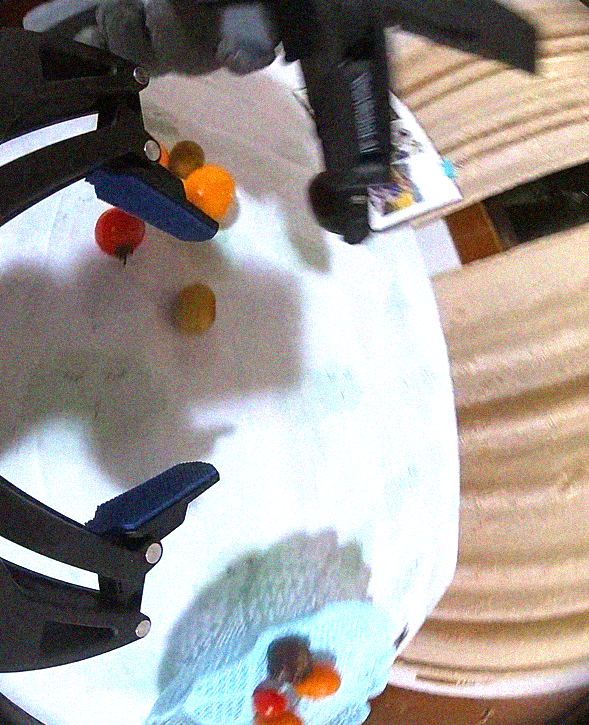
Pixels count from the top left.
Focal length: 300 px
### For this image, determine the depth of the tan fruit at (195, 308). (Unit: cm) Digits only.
15.3

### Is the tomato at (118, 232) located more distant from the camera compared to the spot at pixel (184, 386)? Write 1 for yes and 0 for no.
0

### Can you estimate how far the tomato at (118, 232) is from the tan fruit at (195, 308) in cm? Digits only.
6.0

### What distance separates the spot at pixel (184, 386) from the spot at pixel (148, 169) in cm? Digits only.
11.7

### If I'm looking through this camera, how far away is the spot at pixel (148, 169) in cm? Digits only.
6.5

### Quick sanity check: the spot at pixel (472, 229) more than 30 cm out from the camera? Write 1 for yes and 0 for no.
1

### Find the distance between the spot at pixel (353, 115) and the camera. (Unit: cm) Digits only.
6.4

